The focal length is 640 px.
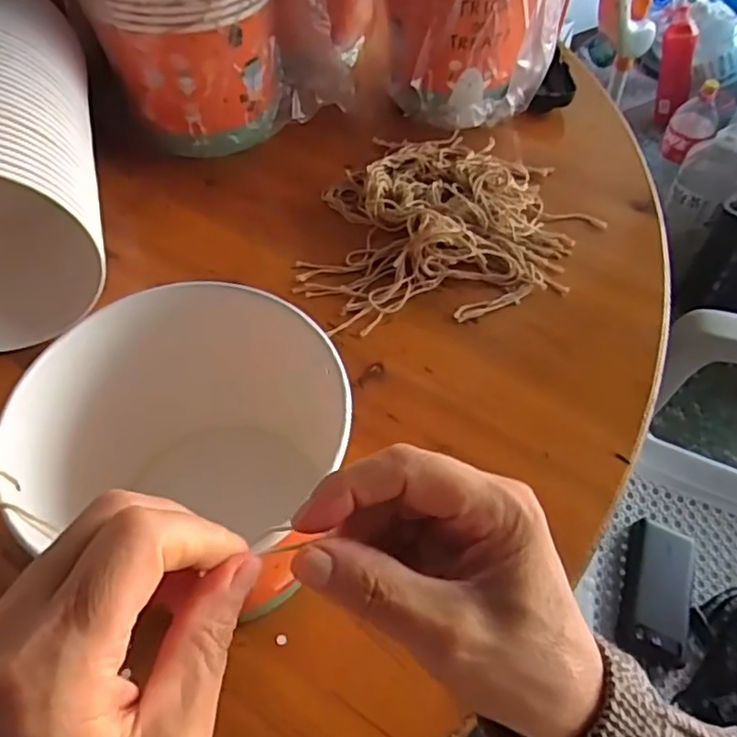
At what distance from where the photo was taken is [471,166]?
59.4 centimetres

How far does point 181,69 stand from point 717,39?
176.7 centimetres

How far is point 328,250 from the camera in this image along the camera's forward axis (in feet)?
1.837

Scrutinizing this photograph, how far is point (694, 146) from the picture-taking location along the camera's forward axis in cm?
146.7

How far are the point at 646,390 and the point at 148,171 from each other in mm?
487

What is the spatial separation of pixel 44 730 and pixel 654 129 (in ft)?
6.669

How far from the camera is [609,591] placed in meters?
0.745

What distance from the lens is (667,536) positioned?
0.760 metres

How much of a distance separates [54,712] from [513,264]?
1.531 feet

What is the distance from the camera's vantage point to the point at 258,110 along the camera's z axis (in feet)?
2.024

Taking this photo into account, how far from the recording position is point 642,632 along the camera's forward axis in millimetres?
712

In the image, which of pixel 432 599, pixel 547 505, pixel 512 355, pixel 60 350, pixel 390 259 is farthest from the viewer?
pixel 390 259

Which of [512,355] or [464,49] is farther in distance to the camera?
[464,49]

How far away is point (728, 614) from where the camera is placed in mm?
745

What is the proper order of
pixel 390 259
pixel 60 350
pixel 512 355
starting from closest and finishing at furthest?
pixel 60 350
pixel 512 355
pixel 390 259

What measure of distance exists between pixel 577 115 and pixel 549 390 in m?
0.368

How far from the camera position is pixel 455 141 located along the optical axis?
2.122ft

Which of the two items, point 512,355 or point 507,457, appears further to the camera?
point 512,355

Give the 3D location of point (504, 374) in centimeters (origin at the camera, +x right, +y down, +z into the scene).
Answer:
(10.2, 0.4, 48.1)

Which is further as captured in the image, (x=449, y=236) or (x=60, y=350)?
(x=449, y=236)

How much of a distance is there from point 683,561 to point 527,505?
0.653m

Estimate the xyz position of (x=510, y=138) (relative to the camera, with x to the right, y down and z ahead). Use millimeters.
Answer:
(155, -251, 702)

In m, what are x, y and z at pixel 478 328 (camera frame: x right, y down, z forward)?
(0.088, -0.032, 0.509)
